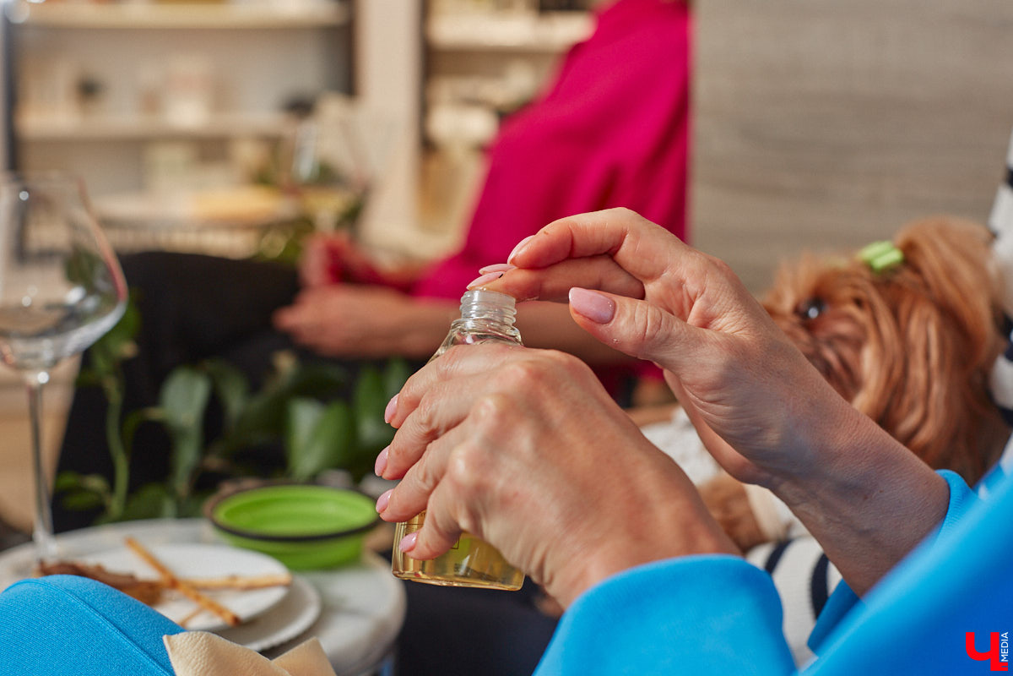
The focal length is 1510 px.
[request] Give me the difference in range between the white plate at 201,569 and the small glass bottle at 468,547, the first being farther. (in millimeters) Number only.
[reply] 271
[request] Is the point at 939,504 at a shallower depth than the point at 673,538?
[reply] No.
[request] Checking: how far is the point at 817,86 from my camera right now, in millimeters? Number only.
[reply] 1401
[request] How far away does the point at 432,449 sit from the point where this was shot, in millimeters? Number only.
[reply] 670
